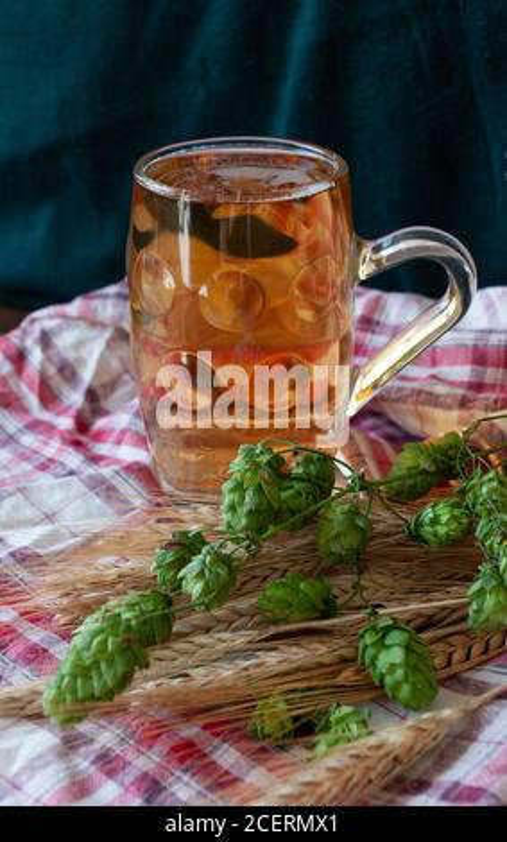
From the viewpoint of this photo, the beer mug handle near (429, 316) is 87 cm away.
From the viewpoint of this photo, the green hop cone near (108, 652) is 70 cm away.
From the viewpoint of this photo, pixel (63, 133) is 116 cm away.
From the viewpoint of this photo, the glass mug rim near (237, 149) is 88 cm away.
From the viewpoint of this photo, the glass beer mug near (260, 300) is 83 cm away.
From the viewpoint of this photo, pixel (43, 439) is 96 cm away.
